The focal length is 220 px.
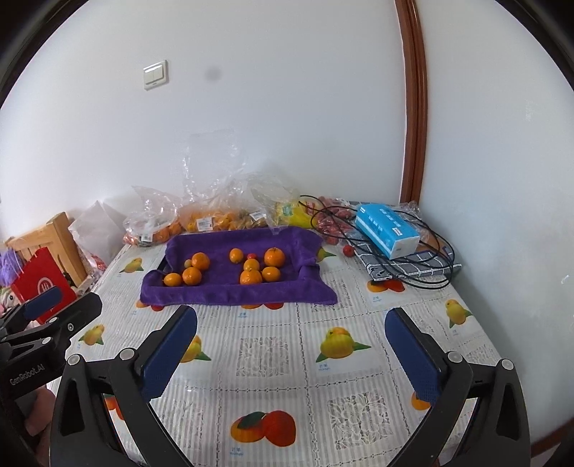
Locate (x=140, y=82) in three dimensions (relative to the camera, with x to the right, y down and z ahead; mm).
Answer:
(-480, -515, 438)

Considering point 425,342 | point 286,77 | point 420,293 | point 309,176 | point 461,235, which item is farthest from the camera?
point 309,176

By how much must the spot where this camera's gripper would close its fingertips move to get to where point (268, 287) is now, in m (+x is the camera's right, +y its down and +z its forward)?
(-0.041, 0.039, 0.254)

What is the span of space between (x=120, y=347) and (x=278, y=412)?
311 mm

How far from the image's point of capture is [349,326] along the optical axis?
0.340 metres

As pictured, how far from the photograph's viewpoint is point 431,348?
0.070 metres

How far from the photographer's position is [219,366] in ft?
0.928

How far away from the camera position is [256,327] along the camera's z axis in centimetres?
35.1

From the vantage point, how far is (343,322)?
34.8cm

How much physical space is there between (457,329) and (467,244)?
0.253 metres

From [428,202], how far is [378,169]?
19.6cm

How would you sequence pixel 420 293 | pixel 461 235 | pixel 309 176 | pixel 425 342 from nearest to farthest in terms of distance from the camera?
pixel 425 342
pixel 420 293
pixel 461 235
pixel 309 176

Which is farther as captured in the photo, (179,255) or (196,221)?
(196,221)

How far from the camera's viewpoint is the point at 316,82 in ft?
1.671

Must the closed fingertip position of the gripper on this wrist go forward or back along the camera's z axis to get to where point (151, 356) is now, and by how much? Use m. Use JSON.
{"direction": "back", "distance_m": 0.065}

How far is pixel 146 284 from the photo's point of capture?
38.1 cm

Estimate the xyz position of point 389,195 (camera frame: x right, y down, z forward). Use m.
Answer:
(0.347, -0.172, 0.713)

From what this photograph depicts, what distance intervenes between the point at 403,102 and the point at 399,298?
1.960 ft

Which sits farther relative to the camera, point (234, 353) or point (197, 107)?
point (197, 107)

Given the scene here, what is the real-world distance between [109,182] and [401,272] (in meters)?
0.982

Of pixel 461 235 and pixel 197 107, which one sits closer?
pixel 461 235

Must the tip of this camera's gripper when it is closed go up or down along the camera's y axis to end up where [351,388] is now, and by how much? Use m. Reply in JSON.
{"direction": "down", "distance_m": 0.159}

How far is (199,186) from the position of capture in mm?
441

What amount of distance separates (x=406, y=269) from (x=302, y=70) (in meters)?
0.590

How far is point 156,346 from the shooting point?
70 mm

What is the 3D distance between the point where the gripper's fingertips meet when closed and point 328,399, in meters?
0.206

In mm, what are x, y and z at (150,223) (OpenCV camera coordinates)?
(-386, -57, 519)
